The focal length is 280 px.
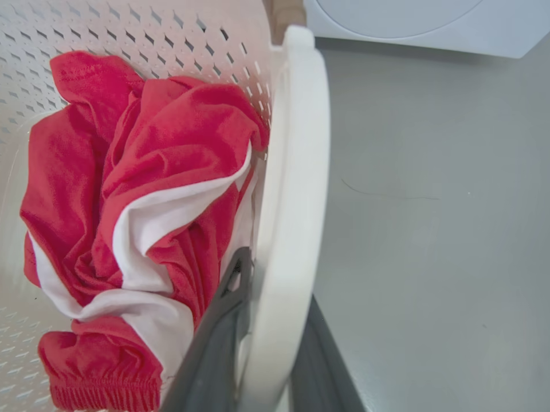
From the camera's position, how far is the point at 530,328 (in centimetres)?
18.5

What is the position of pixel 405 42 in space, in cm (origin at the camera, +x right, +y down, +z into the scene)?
(9.7, -12.1, 21.0)

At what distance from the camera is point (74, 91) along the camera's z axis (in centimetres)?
17.5

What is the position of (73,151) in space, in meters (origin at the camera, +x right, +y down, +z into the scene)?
(-0.124, -0.033, 0.164)

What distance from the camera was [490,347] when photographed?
0.186 m

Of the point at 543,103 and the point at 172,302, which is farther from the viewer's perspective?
the point at 543,103

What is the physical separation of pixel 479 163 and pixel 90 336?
0.259 metres

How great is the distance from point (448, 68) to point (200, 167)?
0.680 feet

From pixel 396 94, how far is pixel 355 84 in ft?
0.102

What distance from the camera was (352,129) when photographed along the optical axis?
0.712ft

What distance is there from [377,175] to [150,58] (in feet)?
0.561

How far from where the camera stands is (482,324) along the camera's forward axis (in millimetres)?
188

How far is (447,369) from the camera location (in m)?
0.187

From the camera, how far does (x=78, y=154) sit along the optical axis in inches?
6.50

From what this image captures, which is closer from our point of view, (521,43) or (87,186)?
(87,186)

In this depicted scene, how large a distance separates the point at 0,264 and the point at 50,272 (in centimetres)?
15.6

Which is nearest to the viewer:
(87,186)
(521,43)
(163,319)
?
(163,319)

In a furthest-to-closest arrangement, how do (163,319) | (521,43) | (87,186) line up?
(521,43)
(87,186)
(163,319)

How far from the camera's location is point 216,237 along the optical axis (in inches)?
5.72

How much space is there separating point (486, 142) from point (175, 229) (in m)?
0.217

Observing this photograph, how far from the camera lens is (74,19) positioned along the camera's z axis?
0.148m

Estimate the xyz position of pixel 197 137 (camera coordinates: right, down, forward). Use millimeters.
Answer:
(-32, -29, 116)

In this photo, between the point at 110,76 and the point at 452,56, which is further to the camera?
the point at 452,56
